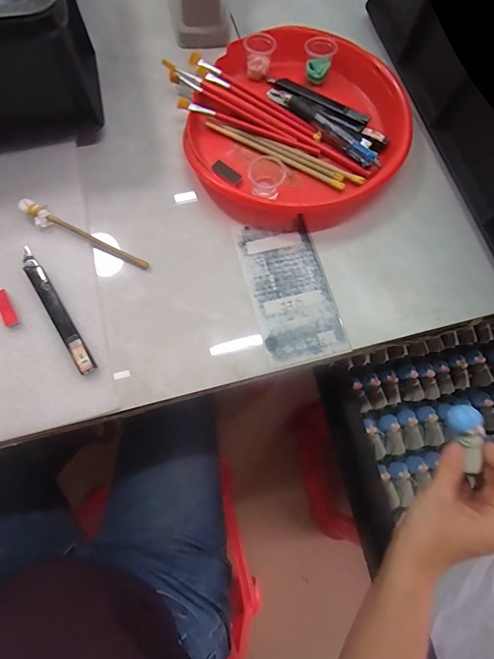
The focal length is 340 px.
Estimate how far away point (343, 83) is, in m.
0.351
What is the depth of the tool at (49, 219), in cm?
33.8
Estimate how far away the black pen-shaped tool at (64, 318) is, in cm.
31.4
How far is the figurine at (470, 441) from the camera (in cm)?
31.1
